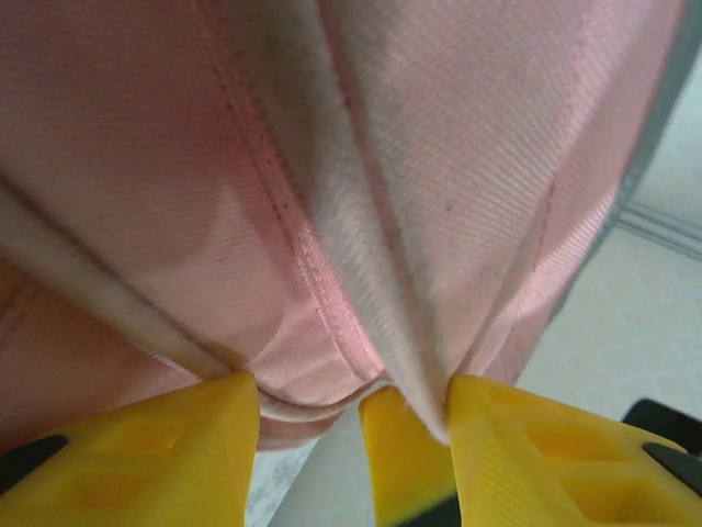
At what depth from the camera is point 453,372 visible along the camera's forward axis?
92 mm

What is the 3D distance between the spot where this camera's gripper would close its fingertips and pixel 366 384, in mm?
38

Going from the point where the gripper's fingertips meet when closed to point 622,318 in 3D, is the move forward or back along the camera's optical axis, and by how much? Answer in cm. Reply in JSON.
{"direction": "forward", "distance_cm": 53.2}

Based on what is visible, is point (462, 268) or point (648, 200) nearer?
point (462, 268)

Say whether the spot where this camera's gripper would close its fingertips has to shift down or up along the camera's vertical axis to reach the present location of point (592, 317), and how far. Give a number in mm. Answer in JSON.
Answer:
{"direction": "down", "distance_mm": 54}

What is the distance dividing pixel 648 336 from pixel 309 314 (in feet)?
2.262

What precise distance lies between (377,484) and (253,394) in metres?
0.063

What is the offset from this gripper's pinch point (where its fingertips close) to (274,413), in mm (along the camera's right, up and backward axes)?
(-20, -9, -15)

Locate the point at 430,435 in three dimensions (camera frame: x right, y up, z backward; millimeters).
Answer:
(25, -53, -131)

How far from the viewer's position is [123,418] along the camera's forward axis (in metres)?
0.070

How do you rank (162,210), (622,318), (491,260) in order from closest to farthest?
(162,210)
(491,260)
(622,318)

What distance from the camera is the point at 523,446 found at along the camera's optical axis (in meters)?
0.063

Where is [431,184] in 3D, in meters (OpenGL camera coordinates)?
(0.013, 0.012, -0.067)

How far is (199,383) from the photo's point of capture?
0.082m

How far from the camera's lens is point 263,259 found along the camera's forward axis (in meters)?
0.076

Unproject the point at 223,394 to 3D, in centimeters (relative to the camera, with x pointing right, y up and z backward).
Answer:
(-2.3, -2.4, -7.8)

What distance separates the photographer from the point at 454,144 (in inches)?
2.57

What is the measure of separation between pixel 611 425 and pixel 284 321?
0.060 meters

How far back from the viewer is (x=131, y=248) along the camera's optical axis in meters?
0.061

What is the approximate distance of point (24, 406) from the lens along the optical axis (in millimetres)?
65

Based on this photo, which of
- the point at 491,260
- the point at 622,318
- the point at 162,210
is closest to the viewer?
the point at 162,210

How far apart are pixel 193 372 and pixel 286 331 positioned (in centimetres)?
2.0

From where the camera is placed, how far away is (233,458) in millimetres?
76

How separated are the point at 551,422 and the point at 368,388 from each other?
0.073 m

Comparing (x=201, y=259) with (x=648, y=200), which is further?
(x=648, y=200)

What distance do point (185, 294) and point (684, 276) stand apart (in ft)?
2.520
